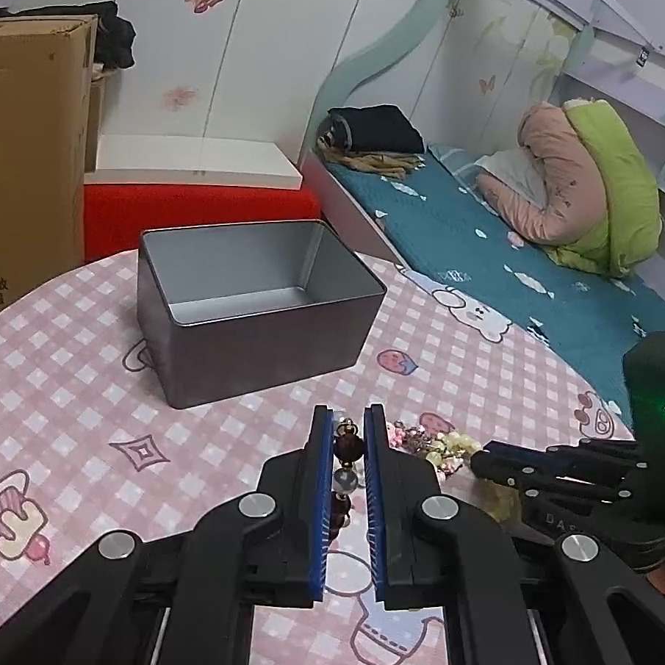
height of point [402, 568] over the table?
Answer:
15.7 cm
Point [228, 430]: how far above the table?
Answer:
0.0 cm
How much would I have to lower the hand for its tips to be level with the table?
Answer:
12.6 cm
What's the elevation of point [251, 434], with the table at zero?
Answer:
0.0 cm
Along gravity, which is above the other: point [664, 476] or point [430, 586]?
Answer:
point [430, 586]
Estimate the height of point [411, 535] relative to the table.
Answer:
15.6 cm
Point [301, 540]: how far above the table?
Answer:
14.9 cm
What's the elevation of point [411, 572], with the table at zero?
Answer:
15.7 cm
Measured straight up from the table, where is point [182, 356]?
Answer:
4.6 cm
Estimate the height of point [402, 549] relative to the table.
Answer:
15.6 cm
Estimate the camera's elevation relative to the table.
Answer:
22.8 cm
